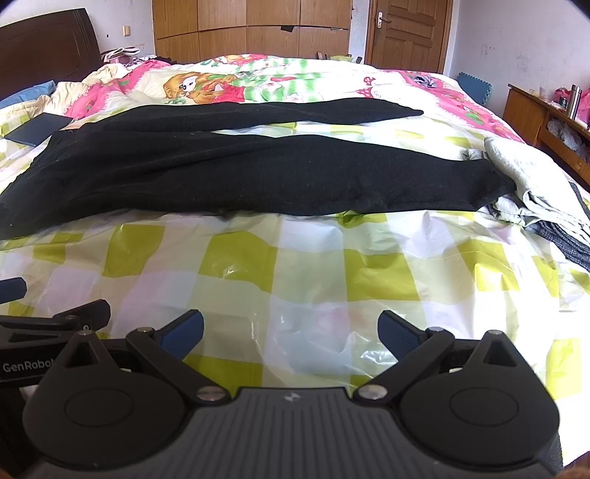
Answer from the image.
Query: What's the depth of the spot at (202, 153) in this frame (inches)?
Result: 12.9 in
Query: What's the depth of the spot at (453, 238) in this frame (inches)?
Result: 9.0 in
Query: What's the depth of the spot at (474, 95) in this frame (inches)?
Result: 69.7 in
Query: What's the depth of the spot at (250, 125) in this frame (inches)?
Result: 17.0 in
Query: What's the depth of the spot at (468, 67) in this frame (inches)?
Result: 72.2 in
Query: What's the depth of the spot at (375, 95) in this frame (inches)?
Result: 24.8 in
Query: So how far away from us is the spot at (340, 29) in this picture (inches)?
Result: 65.8 in
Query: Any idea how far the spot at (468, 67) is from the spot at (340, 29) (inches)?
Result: 52.7 in
